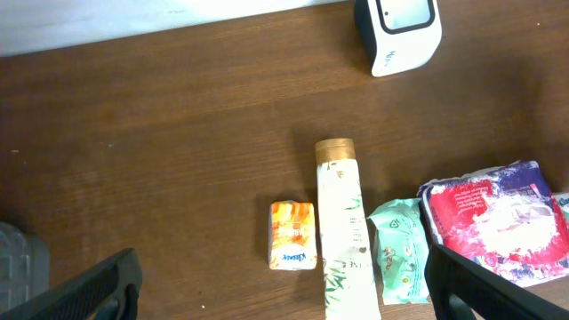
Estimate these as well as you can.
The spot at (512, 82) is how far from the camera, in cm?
I'd say 42.5 centimeters.
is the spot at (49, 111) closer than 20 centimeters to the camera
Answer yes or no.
no
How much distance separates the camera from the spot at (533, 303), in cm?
Somewhere near 6.2 centimeters.
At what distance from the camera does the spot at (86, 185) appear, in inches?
Estimated at 14.8 inches.
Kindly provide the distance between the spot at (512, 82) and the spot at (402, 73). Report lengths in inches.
Somewhere around 6.5 inches.
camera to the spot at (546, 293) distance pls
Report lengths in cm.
That's 35.0 centimeters.
